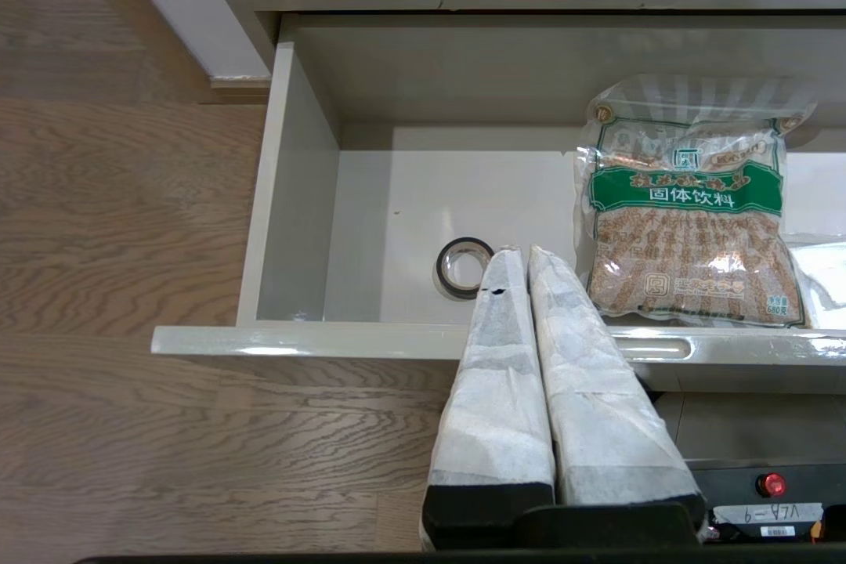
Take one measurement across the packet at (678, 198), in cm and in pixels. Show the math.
Physical size ≈ 20.8 cm
Endpoints: (578, 196), (783, 202)
Apparent size = √((783 − 578)² + (202 − 196)²) = 205 px
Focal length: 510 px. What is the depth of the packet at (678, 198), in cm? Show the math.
Distance = focal length × physical size / apparent size = 510 × 20.8 / 205 = 51.7 cm
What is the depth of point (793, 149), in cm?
59.4
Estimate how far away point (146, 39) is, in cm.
97.1
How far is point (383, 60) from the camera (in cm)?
50.0
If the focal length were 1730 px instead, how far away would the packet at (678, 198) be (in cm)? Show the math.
Distance = focal length × physical size / apparent size = 1730 × 20.8 / 205 = 175.5 cm
